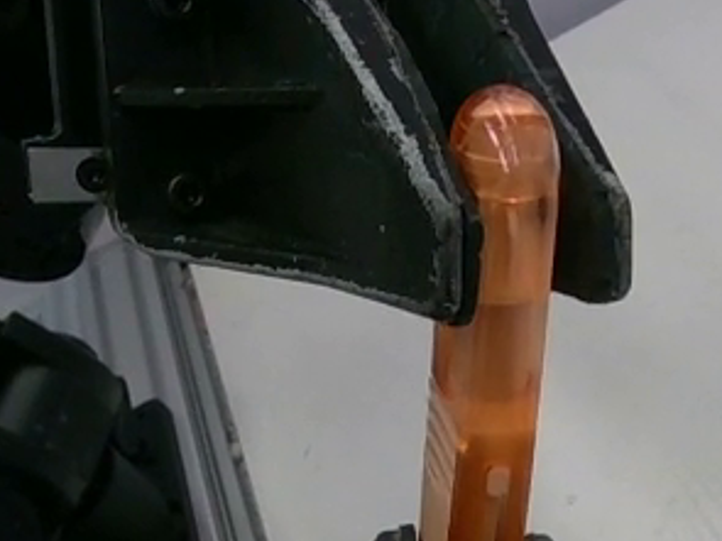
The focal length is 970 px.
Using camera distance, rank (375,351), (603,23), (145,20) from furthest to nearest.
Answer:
(603,23) > (375,351) > (145,20)

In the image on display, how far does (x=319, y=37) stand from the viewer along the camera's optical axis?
4.72 inches

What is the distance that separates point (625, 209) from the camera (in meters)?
0.112

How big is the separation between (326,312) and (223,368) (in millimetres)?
73

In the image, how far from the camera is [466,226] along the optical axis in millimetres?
102

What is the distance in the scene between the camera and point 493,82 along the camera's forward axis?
0.126m

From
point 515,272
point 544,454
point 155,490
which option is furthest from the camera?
point 155,490

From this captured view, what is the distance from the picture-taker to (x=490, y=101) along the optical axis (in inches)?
4.25

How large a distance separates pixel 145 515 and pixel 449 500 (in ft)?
1.301

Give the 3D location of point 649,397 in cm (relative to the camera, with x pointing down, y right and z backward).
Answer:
(6.1, 14.0, -45.4)

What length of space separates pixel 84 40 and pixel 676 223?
1.377 feet

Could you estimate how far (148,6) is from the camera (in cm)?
15.6

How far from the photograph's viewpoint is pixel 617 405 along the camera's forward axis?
18.11 inches

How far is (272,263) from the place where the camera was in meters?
0.137

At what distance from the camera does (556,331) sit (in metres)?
0.511

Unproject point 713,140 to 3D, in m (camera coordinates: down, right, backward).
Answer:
(-0.077, 0.208, -0.562)

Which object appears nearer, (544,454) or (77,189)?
(77,189)

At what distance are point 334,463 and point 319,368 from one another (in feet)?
0.243

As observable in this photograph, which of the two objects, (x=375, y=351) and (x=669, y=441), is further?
(x=375, y=351)

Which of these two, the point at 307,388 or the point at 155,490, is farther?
the point at 307,388

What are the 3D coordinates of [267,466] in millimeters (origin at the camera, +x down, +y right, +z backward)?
(109, -51, -535)

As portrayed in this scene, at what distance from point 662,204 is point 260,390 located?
10.17 inches

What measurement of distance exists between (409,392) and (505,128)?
1.407ft
